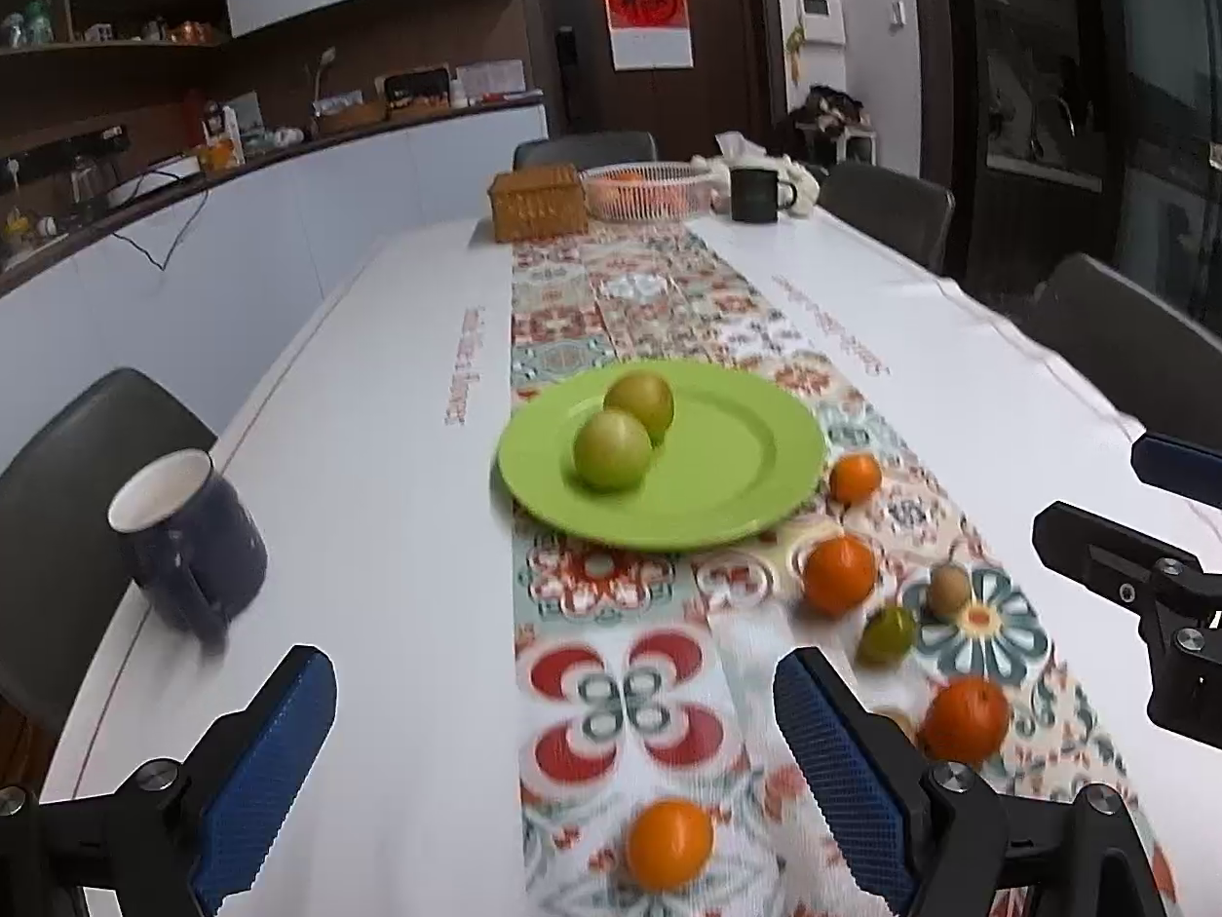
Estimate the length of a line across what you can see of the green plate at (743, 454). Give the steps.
True span ≈ 21.5 cm
Opposite edges: (497, 455), (824, 455)
Span in pixels = 824 − 497 = 327 px
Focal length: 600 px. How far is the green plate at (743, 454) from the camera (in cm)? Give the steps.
Distance = focal length × true span / span in pixels = 600 × 21.5 / 327 = 39.4 cm
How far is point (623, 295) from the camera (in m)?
0.674
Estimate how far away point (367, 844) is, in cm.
21.6
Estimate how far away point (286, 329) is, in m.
1.648
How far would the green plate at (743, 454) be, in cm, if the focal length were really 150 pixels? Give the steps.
Distance = focal length × true span / span in pixels = 150 × 21.5 / 327 = 9.9 cm
